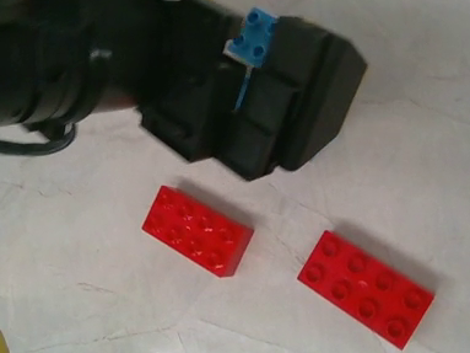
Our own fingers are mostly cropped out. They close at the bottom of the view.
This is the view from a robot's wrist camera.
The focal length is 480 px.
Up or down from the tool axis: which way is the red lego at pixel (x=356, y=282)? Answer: The gripper should go down.
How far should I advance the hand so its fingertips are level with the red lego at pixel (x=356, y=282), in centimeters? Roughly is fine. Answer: 13 centimeters ahead.
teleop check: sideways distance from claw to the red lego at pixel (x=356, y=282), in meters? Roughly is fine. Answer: Best guess: 0.06 meters to the right.
